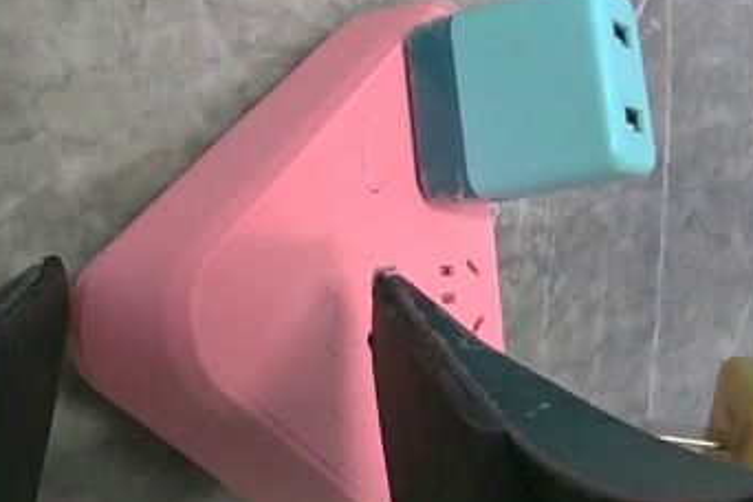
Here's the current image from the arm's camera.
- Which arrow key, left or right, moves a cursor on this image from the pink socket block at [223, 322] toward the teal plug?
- Right
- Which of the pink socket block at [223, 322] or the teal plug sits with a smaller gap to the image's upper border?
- The teal plug
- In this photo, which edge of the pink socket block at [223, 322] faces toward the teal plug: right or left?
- Right
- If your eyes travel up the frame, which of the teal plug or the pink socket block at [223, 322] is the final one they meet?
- The teal plug
